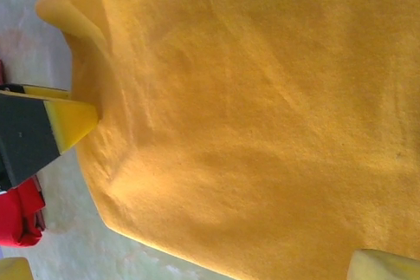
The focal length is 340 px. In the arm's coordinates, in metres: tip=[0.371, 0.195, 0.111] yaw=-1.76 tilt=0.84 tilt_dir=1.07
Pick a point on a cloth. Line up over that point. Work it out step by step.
Cloth: pixel (267, 103)
Where the gripper would land: (331, 189)
Error right in the picture ≈ -0.030 m
Error up in the picture ≈ 0.037 m
Picture right, in the arm's axes = (cos(yaw), sin(yaw)) = (cos(-1.76), sin(-1.76)) = (-0.188, -0.982)
Picture up, in the arm's axes = (-sin(yaw), cos(yaw)) = (0.982, -0.188)
Move = error right × picture right + error up × picture up = -0.030 × (-0.188, -0.982) + 0.037 × (0.982, -0.188) = (0.042, 0.023) m
New position = tip + move = (0.371, 0.195) + (0.042, 0.023) = (0.413, 0.218) m
Distance to move = √(0.042² + 0.023²) = 0.048 m
Already lined up (within 0.02 m)? 0.048 ≥ 0.02, so no
